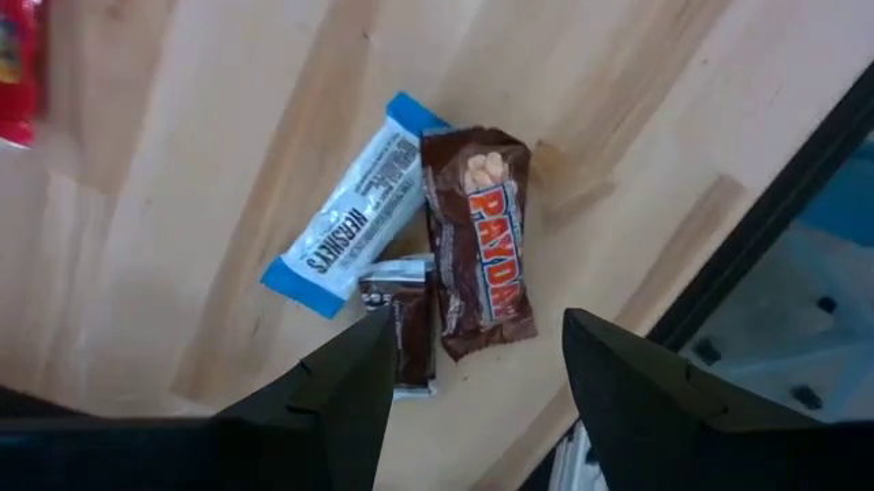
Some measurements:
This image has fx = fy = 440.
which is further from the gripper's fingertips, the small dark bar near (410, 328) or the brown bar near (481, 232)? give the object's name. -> the small dark bar
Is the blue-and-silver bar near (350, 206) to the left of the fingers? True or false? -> true
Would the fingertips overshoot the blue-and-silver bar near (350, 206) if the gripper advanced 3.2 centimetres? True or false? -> false
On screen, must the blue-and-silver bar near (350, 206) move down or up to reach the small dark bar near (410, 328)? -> down
